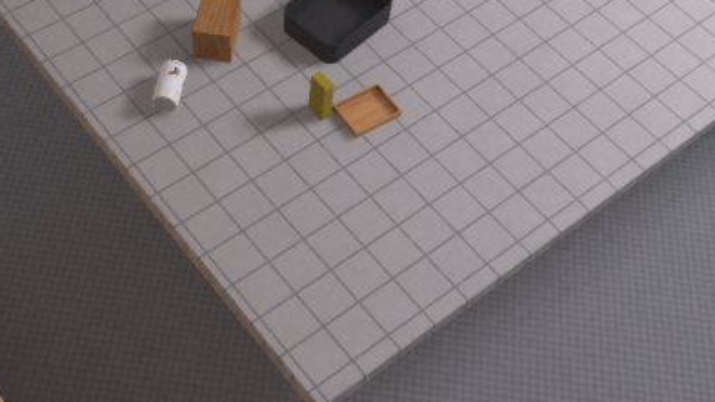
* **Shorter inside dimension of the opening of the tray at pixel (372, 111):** 2.0 in
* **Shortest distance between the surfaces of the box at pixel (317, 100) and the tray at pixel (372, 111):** 0.3 in
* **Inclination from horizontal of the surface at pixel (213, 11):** 0°
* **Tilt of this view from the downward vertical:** 33°
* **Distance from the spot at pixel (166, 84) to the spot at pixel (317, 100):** 7.5 in
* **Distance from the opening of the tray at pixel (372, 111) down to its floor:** 0.3 in
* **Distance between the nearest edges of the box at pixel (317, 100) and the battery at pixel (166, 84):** 6.4 in
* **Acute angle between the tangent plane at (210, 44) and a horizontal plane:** 90°
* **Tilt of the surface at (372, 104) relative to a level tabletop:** 1°
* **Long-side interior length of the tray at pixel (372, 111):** 2.6 in
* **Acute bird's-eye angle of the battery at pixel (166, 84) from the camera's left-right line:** 83°
